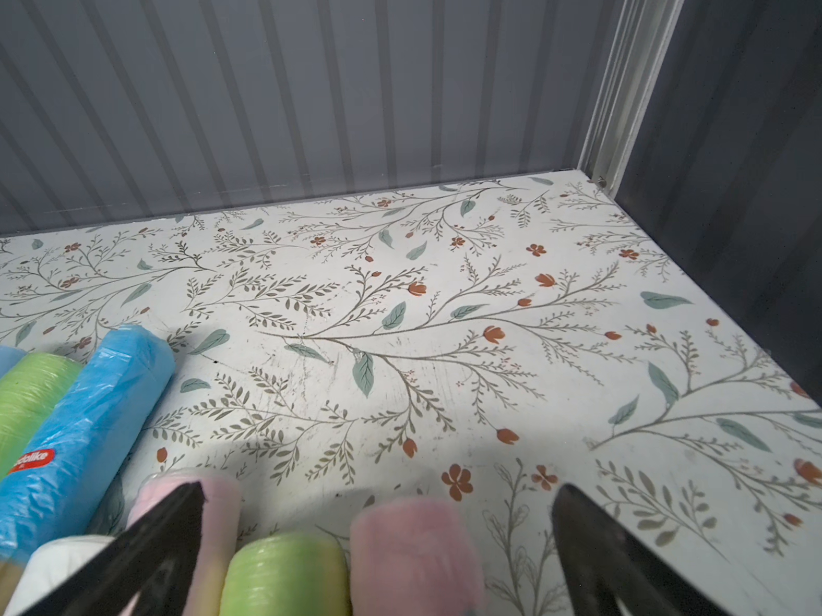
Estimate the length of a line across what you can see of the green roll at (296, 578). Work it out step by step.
True size ~ 4.8 cm
Endpoints: (226, 578), (348, 578)
Size in pixels = 348 - 226 = 122 px
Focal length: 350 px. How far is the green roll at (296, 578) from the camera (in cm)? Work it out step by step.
Depth = focal length * true size / size in pixels = 350 * 4.8 / 122 = 13.8 cm
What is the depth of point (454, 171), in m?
0.437
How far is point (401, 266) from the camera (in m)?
0.326
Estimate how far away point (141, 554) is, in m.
0.071
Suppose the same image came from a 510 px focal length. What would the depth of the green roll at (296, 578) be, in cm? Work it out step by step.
Depth = focal length * true size / size in pixels = 510 * 4.8 / 122 = 20.1 cm
